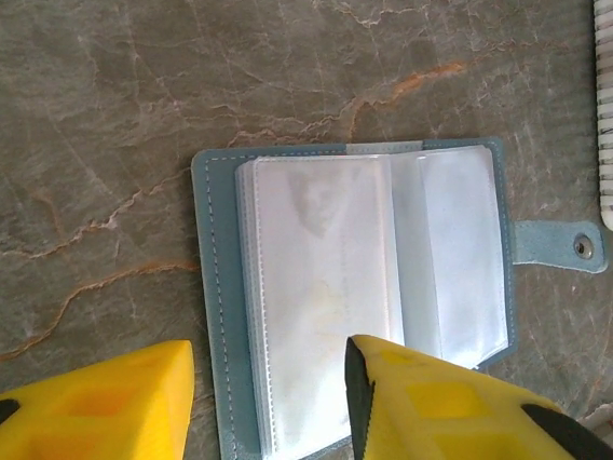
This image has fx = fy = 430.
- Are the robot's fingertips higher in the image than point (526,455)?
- Yep.
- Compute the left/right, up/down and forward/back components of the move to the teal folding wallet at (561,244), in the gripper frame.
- Right 13cm, down 3cm, forward 10cm.
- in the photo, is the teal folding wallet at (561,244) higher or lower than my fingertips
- Higher.
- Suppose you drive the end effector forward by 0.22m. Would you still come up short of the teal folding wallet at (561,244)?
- Nope.
